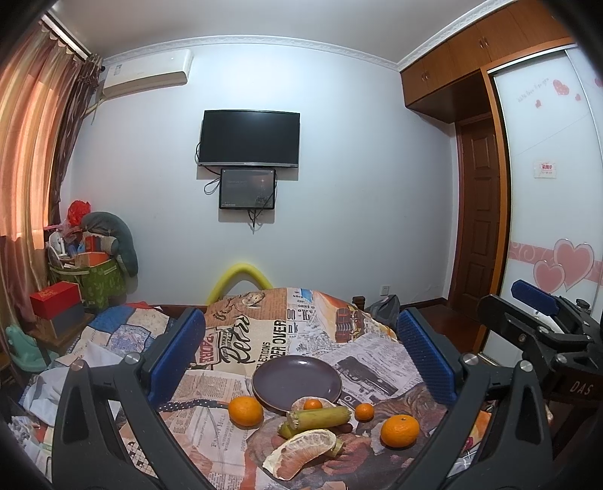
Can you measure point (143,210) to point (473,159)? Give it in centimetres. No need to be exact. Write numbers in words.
Three hundred one centimetres.
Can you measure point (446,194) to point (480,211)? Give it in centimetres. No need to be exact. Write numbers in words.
Forty-four centimetres.
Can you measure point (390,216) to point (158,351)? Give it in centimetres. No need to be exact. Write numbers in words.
Two hundred seven centimetres.
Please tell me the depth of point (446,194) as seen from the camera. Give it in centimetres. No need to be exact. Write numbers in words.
Two hundred eight centimetres.
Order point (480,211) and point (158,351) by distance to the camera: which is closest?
Point (158,351).
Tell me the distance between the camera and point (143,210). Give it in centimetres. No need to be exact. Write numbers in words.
One hundred forty-six centimetres.
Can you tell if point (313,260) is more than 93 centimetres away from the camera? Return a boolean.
True
